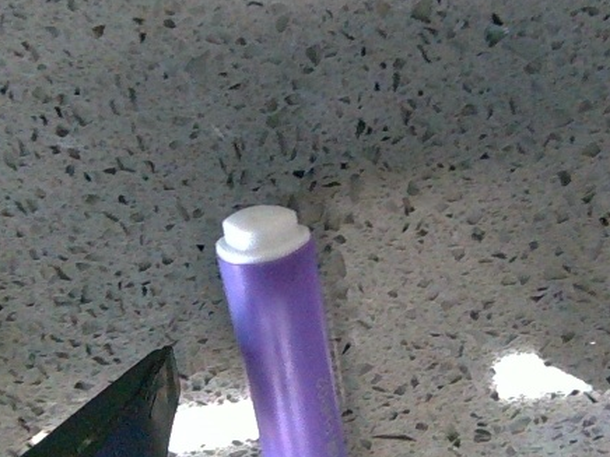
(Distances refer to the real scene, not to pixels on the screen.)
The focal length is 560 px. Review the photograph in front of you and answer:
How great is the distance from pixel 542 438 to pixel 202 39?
0.09 meters

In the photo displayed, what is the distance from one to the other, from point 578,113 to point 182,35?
6.3cm

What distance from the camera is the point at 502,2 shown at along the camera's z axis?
0.269 ft

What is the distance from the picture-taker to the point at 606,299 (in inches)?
3.72

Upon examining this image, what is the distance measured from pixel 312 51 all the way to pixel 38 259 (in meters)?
0.06

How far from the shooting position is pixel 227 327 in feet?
0.34

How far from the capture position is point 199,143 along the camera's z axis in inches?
3.63

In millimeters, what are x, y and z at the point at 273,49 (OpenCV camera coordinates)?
(-5, -27, 87)

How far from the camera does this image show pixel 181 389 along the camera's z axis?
0.351ft

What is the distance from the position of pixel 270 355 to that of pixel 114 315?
0.03 m

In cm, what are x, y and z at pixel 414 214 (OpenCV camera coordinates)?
(1.8, -0.2, 9.3)

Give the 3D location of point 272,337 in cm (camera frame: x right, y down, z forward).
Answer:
(-0.5, 1.8, 9.1)

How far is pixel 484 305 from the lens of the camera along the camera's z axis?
97 mm

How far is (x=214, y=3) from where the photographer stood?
8.5cm

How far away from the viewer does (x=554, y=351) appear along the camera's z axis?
98 millimetres

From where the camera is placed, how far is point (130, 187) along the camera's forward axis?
95 mm

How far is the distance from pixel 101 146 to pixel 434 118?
5.4cm
